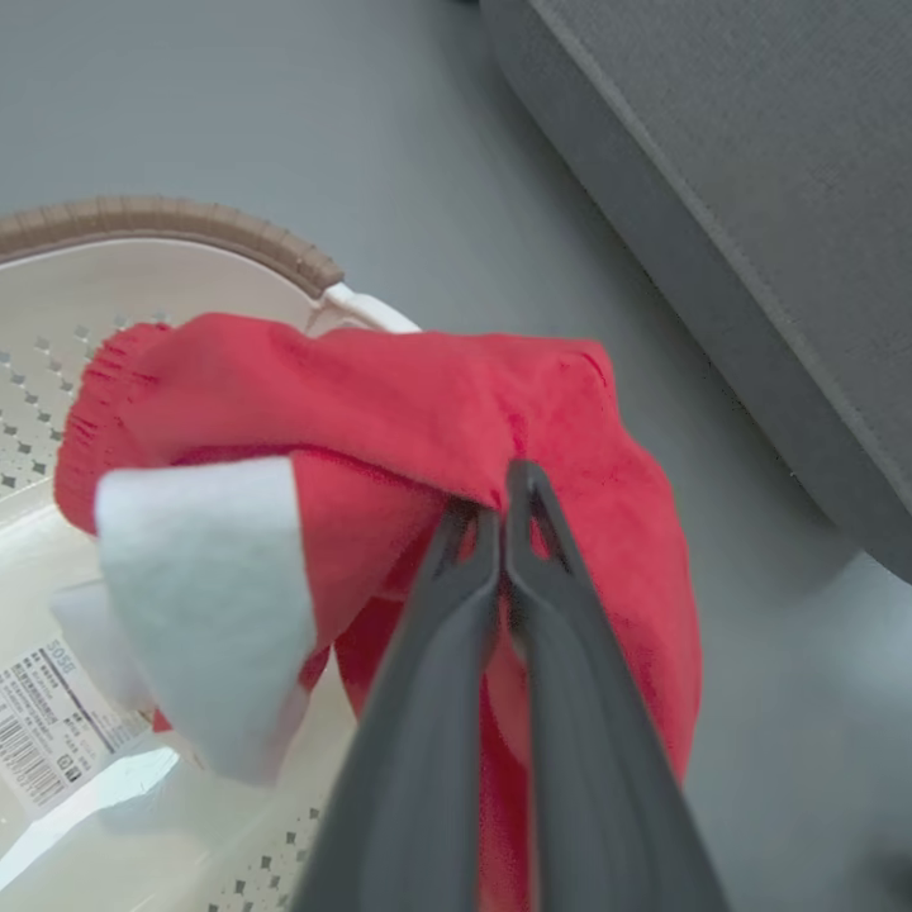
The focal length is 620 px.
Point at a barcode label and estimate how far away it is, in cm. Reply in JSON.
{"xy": [38, 713], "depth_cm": 25.0}
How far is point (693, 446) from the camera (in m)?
0.44
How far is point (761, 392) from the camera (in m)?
0.38
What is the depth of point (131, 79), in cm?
37.3
